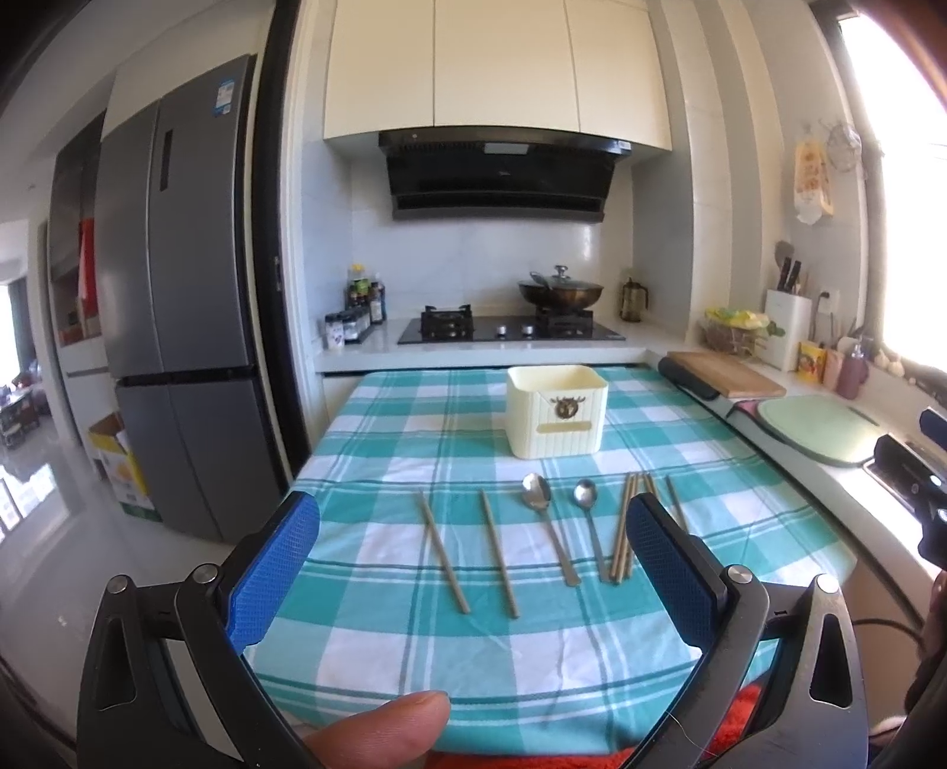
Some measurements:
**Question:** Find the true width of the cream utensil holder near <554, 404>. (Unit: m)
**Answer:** Close to 0.168 m.

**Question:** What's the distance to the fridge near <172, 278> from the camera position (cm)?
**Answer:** It's 85.4 cm away.

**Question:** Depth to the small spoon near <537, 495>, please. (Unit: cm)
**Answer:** The small spoon near <537, 495> sits about 49.6 cm away.

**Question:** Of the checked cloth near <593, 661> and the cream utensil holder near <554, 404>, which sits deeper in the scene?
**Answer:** The cream utensil holder is further away.

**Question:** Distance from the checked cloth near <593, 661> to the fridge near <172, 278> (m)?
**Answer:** Just about 1.382 m.

